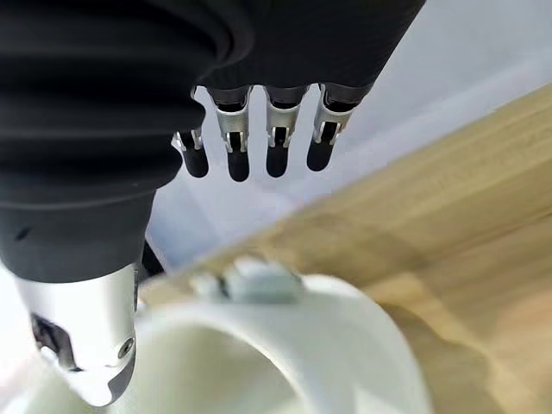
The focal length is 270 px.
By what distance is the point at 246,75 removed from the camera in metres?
0.08

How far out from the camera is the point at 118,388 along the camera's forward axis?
0.291ft

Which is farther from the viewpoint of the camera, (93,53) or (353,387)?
(353,387)

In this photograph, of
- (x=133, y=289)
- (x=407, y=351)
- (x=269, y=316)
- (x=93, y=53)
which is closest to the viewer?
(x=93, y=53)

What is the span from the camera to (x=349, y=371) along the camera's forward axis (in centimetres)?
15.2

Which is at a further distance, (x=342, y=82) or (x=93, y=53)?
(x=342, y=82)

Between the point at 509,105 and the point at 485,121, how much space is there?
0.067ft

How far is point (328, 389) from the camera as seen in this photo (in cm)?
12.9

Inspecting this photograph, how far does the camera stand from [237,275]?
0.584 feet

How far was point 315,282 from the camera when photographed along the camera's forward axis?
0.624ft

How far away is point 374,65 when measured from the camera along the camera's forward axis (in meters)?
0.08

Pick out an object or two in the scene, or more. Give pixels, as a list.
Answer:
- cream strap (327, 345)

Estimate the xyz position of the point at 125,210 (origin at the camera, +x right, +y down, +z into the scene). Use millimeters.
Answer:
(-32, -2, 63)

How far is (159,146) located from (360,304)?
167 mm

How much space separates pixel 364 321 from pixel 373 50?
16.0cm

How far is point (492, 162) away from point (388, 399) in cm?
19.2

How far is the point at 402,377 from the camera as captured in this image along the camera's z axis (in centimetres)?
18.2

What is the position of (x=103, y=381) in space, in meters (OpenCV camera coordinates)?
(-0.048, 0.049, 0.082)
